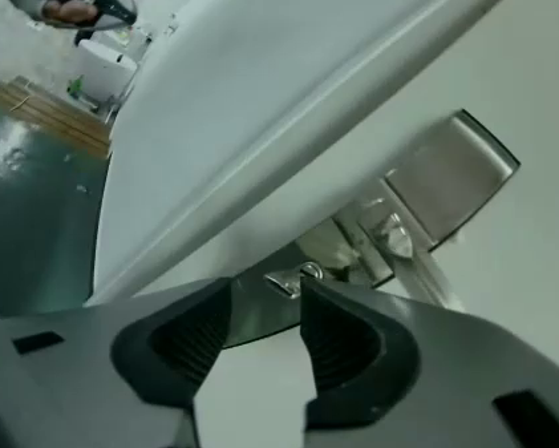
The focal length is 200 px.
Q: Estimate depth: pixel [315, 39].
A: 0.320 m
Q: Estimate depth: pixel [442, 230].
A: 0.143 m
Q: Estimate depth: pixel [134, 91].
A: 1.389 m
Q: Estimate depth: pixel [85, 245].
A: 0.727 m
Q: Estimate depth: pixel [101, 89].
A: 1.458 m
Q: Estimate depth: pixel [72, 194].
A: 0.757 m
